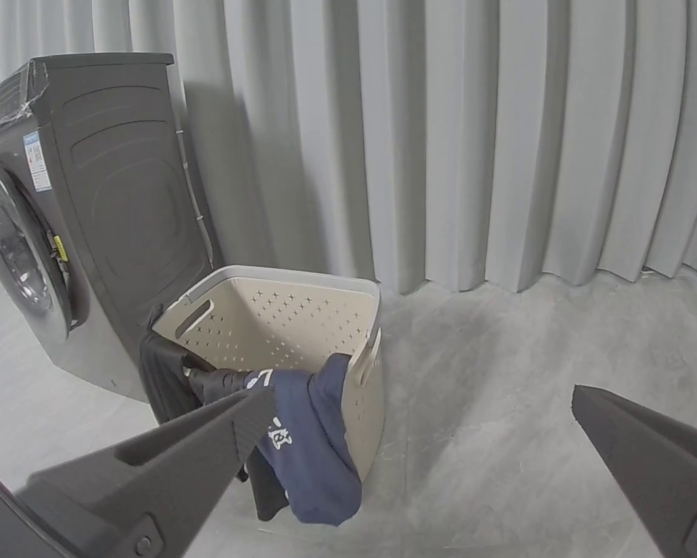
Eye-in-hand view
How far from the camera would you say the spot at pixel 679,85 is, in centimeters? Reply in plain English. The spot at pixel 679,85 has a depth from the camera of 49.7 centimeters.
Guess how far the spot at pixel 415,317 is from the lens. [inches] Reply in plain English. The spot at pixel 415,317 appears at a camera distance of 39.6 inches.
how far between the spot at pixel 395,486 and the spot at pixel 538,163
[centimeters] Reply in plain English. The direct distance between the spot at pixel 395,486 and the spot at pixel 538,163 works out to 86.0 centimeters.
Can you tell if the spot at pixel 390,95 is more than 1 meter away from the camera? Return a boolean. False
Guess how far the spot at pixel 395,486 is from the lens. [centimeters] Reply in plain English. The spot at pixel 395,486 lies at roughly 58.2 centimeters from the camera.
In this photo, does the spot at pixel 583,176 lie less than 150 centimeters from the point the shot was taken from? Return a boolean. True
